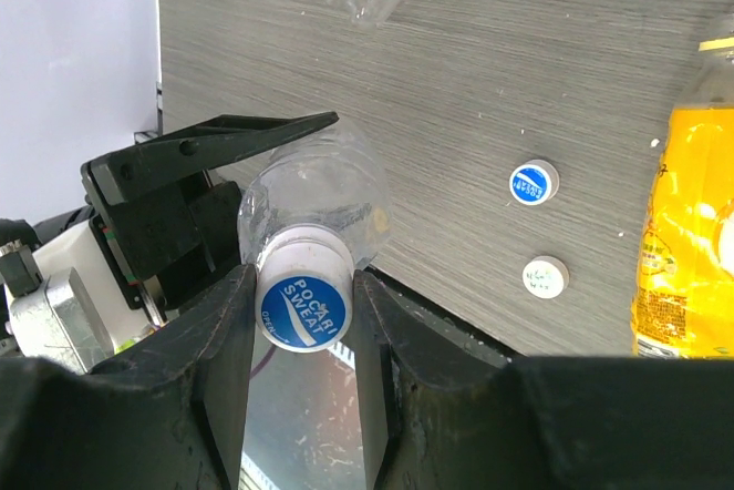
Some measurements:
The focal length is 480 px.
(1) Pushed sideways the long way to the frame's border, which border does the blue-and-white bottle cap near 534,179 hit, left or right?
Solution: left
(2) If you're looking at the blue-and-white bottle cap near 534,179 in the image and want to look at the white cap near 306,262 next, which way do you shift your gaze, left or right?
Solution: left
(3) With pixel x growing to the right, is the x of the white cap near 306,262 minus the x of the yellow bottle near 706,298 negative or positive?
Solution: negative
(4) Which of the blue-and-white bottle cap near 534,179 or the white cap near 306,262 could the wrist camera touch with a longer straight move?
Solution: the blue-and-white bottle cap
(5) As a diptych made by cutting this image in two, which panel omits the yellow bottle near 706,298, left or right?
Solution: left
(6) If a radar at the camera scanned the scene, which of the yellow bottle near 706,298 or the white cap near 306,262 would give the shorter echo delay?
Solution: the white cap
